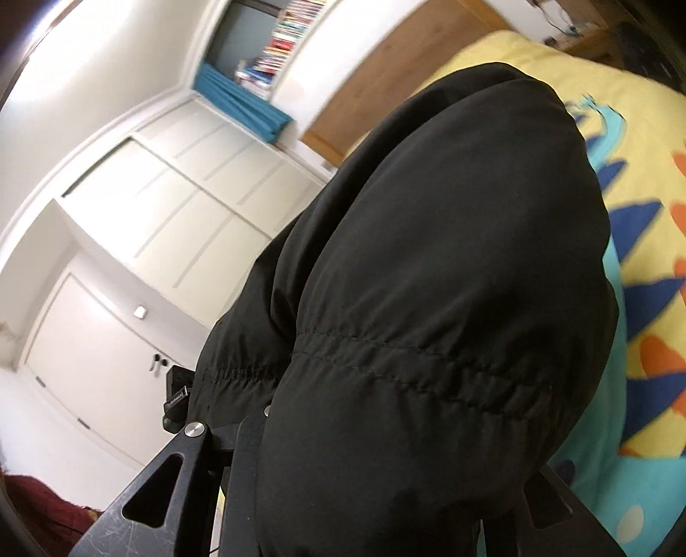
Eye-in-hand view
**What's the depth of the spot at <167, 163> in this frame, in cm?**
Maybe 131.0 cm.

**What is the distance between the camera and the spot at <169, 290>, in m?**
Its depth is about 1.157 m.

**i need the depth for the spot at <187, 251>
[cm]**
About 128.1 cm.

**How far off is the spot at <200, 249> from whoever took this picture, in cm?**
Approximately 133.5 cm.

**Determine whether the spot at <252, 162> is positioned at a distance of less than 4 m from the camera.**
Yes.

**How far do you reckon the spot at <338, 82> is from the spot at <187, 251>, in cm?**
About 143.6 cm apart.

